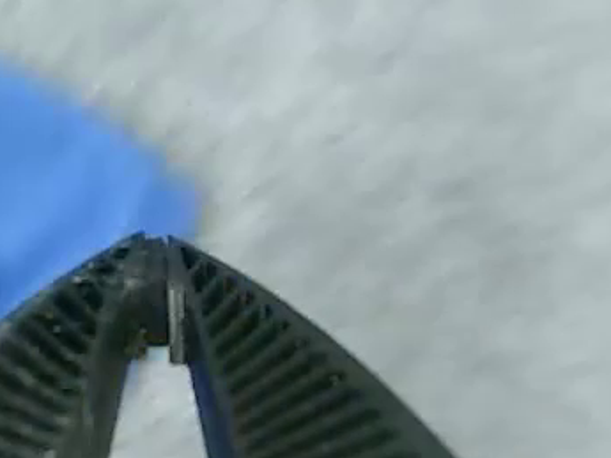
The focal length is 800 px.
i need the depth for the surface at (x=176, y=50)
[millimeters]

Relative to the camera, the surface at (x=176, y=50) sits at a depth of 244mm.

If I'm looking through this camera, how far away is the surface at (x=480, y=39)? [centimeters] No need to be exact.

The camera sees the surface at (x=480, y=39) at a depth of 29cm.

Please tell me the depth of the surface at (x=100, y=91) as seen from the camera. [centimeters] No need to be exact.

The z-distance from the camera to the surface at (x=100, y=91) is 24cm.

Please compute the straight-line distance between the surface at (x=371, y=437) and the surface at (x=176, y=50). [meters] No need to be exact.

The vector from the surface at (x=371, y=437) to the surface at (x=176, y=50) has a length of 0.18m.

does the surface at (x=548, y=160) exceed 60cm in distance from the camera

no

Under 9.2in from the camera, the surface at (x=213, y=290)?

yes

